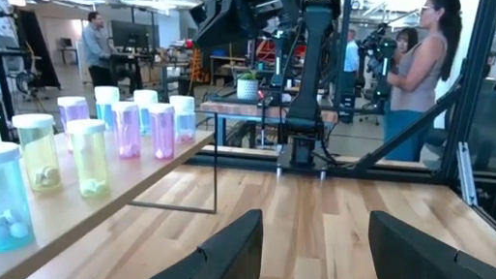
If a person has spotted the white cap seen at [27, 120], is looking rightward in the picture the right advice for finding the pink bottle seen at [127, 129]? Yes.
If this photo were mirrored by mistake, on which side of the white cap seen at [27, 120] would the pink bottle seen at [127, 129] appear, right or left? Left.
